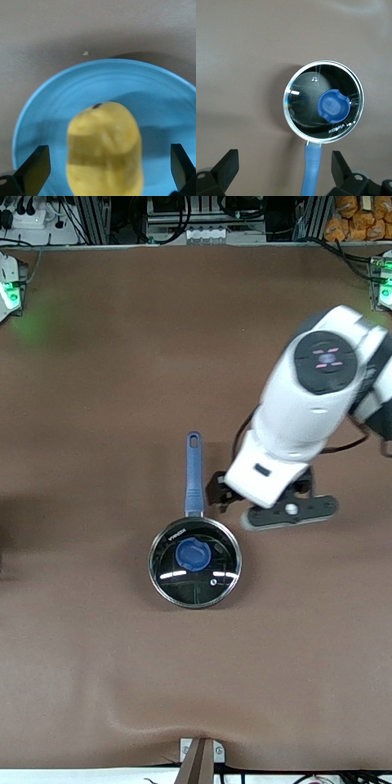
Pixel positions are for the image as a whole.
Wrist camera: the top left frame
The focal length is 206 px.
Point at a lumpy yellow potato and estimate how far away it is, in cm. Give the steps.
Position in the image: (105, 150)
Edge pixels: (67, 151), (142, 151)
Size in the image = 142 - 67 = 75 px
Actual size ≈ 5.7 cm
Depth = focal length · actual size / size in the image = 206 · 5.7 / 75 = 15.7 cm
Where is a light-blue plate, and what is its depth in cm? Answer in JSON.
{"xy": [186, 121], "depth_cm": 17.5}
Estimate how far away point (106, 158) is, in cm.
14.5
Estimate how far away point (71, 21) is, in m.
0.182
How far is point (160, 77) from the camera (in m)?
0.164
